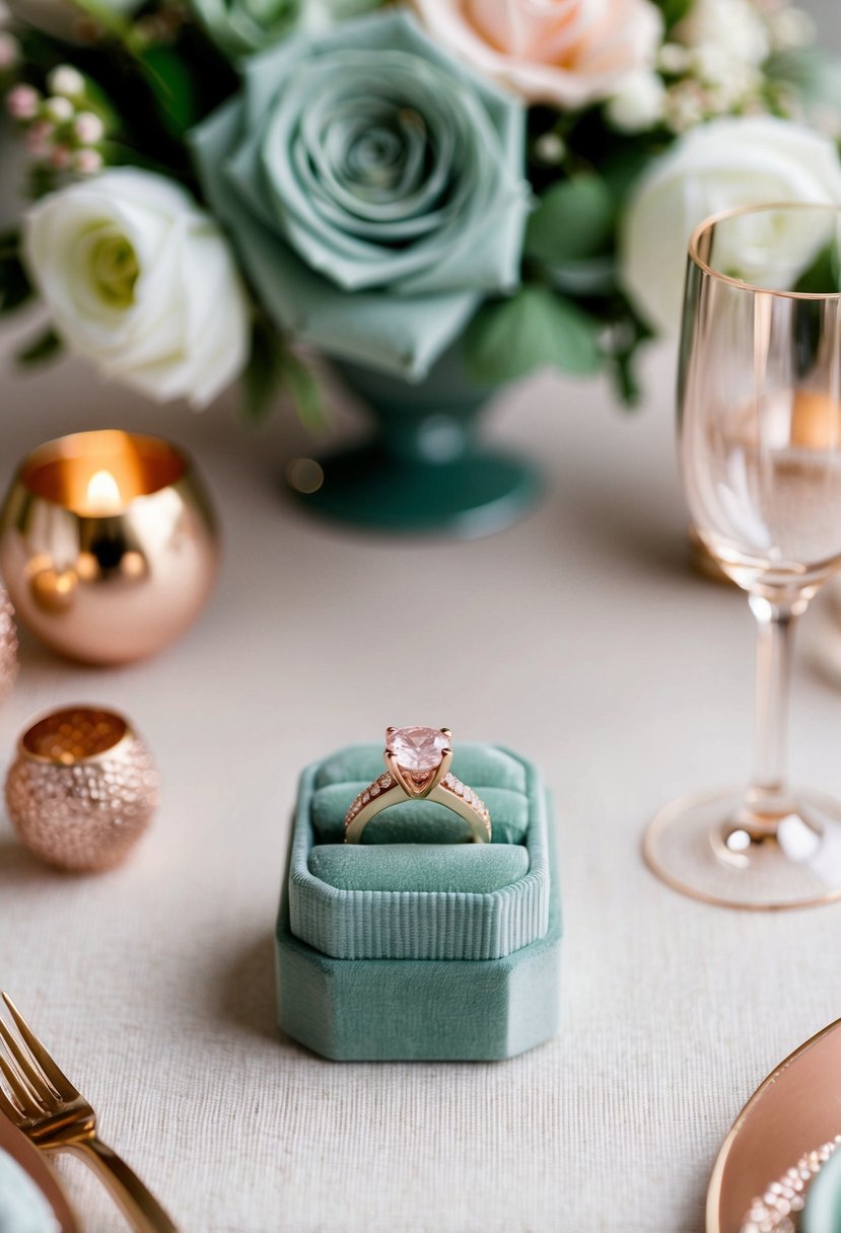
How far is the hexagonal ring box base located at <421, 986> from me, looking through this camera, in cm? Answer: 41.9 cm
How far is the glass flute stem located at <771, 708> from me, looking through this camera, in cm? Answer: 47.6 cm
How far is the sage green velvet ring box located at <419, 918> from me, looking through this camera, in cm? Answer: 41.4 cm
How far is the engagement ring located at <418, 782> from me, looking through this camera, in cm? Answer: 41.6 cm
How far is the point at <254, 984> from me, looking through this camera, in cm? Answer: 45.1 cm
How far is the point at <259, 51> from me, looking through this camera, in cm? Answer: 55.3 cm
